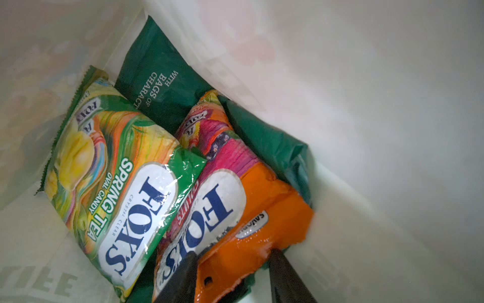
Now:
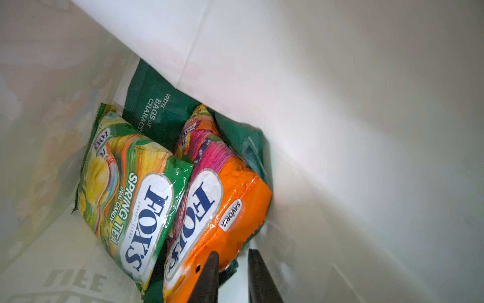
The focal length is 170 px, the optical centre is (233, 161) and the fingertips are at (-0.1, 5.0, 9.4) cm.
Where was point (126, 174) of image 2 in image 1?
[117, 158]
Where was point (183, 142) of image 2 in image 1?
[189, 131]
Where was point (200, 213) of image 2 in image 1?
[211, 221]
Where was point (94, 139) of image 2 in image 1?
[77, 109]
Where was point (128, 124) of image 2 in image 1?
[124, 97]
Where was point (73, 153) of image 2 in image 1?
[45, 122]
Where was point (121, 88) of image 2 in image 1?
[117, 52]
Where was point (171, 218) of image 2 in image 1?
[170, 218]
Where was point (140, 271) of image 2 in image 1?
[122, 275]
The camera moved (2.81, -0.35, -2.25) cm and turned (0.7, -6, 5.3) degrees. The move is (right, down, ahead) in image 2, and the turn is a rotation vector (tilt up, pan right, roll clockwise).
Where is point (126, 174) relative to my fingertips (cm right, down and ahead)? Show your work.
Same point in image 1: (117, 158)
Lens distortion: small
Without the rotation = (117, 158) rotated by (-0.7, 6, -5.3) degrees = (142, 169)
Parallax in x = 142 - 126 = 16 px
Pixels from centre = 142 - 233 = -91 px
Depth = (focal length · move right - pixels from centre · move ahead) / parallax = (170 · 2.81 - (-91) · (-2.25)) / 16 = (477.7 - 204.75) / 16 = 272.95 / 16 = 17.1 cm
Right of the camera ≈ -10.8 cm
Down from the camera ≈ 1.1 cm
Offset = (right, down, depth) - fingertips = (-10.8, 1.1, 17.1) - (-0.1, 5.0, 9.4) = (-10.7, -3.9, 7.7) cm
Is that point where the fingertips would close? no
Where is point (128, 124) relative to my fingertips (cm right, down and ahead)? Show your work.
Same point in image 1: (124, 97)
Lens distortion: small
Without the rotation = (124, 97) rotated by (-0.7, 6, -5.3) degrees = (143, 112)
Parallax in x = 143 - 128 = 15 px
Pixels from centre = 143 - 233 = -90 px
Depth = (focal length · move right - pixels from centre · move ahead) / parallax = (170 · 2.81 - (-90) · (-2.25)) / 15 = (477.7 - 202.5) / 15 = 275.2 / 15 = 18.3 cm
Right of the camera = (x - centre x) · depth / focal length = (128 - 233) · 18.3 / 170 = -11.3 cm
Down from the camera = (y - centre y) · depth / focal length = (124 - 161) · 18.3 / 170 = -4.0 cm
Offset = (right, down, depth) - fingertips = (-11.3, -4.0, 18.3) - (-0.1, 5.0, 9.4) = (-11.2, -9.0, 8.9) cm
Is that point where the fingertips would close? no
